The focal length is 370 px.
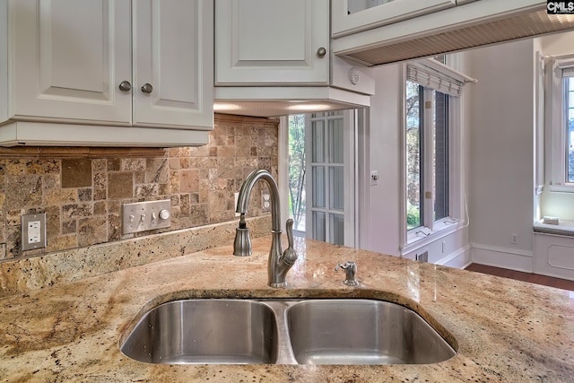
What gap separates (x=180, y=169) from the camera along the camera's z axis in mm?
1536

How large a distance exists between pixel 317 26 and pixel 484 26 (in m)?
0.51

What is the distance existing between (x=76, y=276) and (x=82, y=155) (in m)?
0.40

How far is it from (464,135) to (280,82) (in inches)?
143

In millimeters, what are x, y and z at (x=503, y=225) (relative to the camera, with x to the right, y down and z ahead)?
(2476, 390, 4215)

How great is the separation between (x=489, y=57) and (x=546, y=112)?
0.89 meters

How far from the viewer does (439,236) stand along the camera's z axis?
371 cm

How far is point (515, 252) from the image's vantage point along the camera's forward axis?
13.6 feet

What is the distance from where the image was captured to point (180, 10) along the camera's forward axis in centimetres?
114

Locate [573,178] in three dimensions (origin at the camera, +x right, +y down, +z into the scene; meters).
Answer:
(3.19, -0.15, 4.11)

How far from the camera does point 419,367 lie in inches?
28.8

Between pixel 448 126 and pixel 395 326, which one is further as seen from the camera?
pixel 448 126

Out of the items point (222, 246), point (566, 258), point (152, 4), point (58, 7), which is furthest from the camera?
point (566, 258)

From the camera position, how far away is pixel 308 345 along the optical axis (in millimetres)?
1166

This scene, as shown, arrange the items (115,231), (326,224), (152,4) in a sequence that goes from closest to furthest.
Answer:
1. (152,4)
2. (115,231)
3. (326,224)

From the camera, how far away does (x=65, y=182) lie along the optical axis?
3.97 ft

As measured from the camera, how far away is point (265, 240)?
5.87ft

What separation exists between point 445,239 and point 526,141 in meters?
1.41

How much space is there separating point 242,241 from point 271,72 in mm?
582

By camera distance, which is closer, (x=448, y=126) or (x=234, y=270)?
(x=234, y=270)

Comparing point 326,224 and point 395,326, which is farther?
point 326,224

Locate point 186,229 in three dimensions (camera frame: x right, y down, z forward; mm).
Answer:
(-425, 160, 1567)

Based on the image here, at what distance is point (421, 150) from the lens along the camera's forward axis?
367 cm
